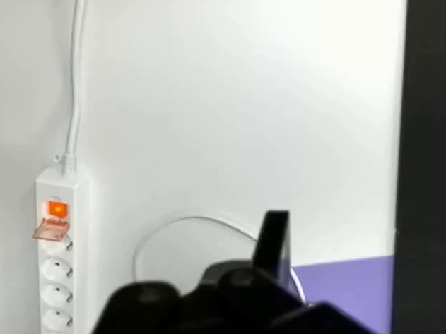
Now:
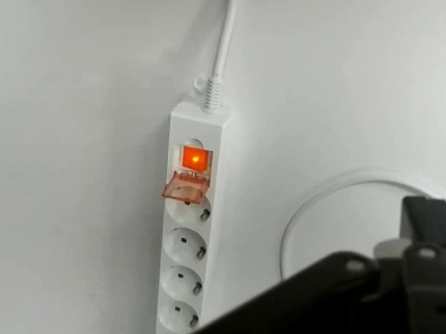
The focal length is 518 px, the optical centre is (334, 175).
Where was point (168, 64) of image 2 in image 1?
[34, 142]
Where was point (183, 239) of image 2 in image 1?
[56, 263]
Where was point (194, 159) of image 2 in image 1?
[57, 209]
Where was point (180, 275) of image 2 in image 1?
[57, 288]
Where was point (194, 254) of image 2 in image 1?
[65, 273]
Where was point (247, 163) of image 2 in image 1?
[101, 207]
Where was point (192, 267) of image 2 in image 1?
[64, 283]
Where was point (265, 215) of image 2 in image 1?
[119, 242]
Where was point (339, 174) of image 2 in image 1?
[169, 213]
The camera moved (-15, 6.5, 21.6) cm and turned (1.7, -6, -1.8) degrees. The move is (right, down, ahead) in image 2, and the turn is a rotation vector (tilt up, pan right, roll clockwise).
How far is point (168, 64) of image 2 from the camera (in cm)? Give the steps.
Match in image 1: (34, 142)
Lens distortion: small
With the camera's turn undone = (34, 142) rotated by (-1.7, 6, 1.8) degrees = (104, 151)
Disparity in y = 151 − 64 = 87 px
Pixels from centre = 151 − 175 = -24 px
Depth = (focal length × move down − pixels from centre × move ahead) / disparity = (518 × 6.5 − (-24) × 21.6) / 87 = (3367 − (-518.4)) / 87 = 3885.4 / 87 = 44.7 cm
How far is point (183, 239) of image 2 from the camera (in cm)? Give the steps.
Match in image 1: (56, 263)
Lens distortion: small
With the camera's turn undone = (56, 263) rotated by (-1.7, 6, 1.8) degrees = (118, 267)
Disparity in x = 118 − 183 = -65 px
Pixels from centre = 118 − 334 = -216 px
Depth = (focal length × move right − pixels from centre × move ahead) / disparity = (518 × (-15) − (-216) × 21.6) / (-65) = (-7770 − (-4665.6)) / (-65) = -3104.4 / (-65) = 47.8 cm
